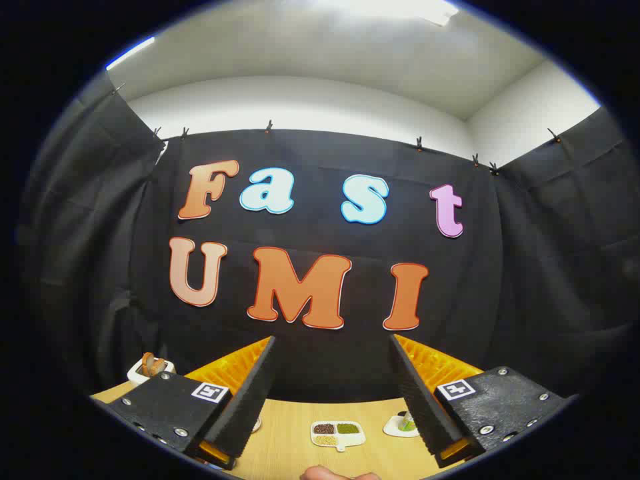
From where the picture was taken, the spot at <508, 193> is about 72 cm away.
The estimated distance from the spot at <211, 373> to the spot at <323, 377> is 74 cm.
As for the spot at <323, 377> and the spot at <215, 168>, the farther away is the spot at <215, 168>.
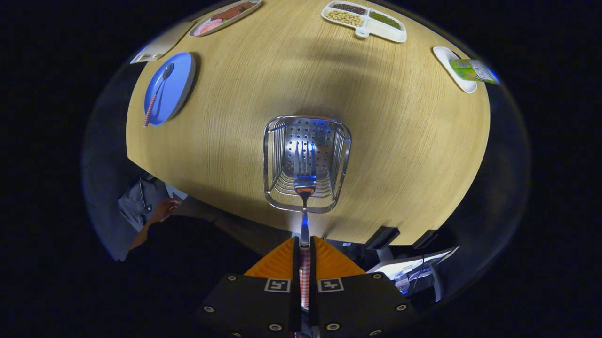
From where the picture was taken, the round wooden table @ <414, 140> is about 19 cm away.
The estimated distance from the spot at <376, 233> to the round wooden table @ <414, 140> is 22 cm.
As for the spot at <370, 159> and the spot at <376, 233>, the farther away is the spot at <376, 233>.
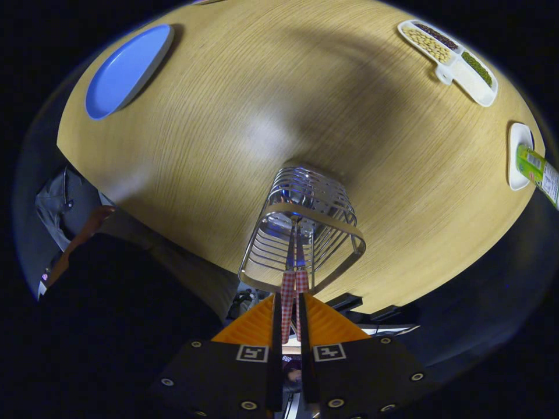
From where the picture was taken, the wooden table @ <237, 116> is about 16 cm away.
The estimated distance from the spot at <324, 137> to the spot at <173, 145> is 17 cm.
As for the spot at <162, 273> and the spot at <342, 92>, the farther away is the spot at <162, 273>.
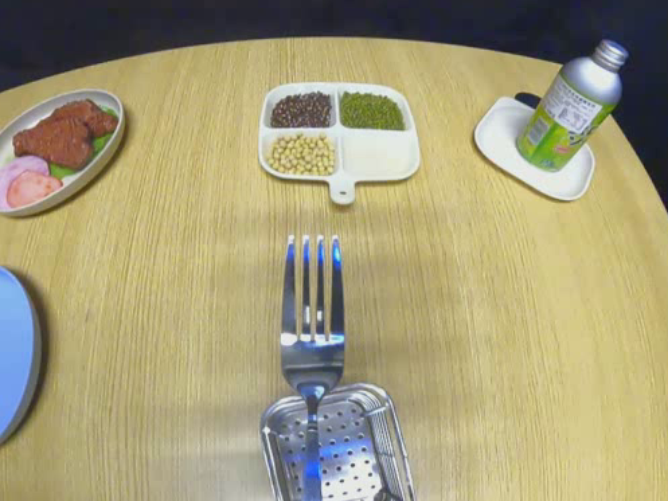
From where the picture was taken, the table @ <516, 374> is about 31 cm away.
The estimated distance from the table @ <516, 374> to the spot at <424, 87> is 38 cm.
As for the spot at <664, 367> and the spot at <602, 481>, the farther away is the spot at <664, 367>.
